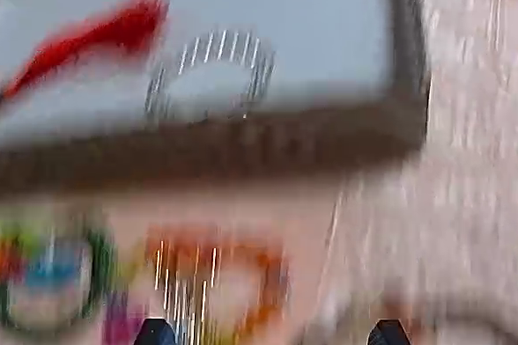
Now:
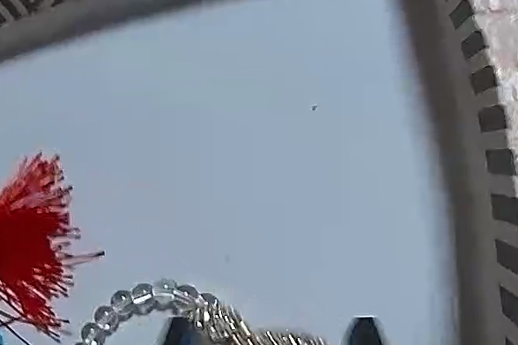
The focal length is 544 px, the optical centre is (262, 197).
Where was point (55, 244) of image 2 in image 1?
[152, 31]
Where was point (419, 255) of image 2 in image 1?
[369, 15]
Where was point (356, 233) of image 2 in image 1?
[335, 9]
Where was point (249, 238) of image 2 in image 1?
[276, 15]
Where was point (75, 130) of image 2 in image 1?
out of view
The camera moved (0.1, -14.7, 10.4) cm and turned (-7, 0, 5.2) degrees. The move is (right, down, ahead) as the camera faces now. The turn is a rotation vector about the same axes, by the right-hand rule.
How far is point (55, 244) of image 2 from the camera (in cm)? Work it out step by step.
In image 1: (152, 31)
Lens distortion: too large to triangulate
Depth by eye ≈ 19.1 cm
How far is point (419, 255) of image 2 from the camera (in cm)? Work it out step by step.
In image 1: (369, 15)
Lens distortion: too large to triangulate
Depth by eye ≈ 14.9 cm
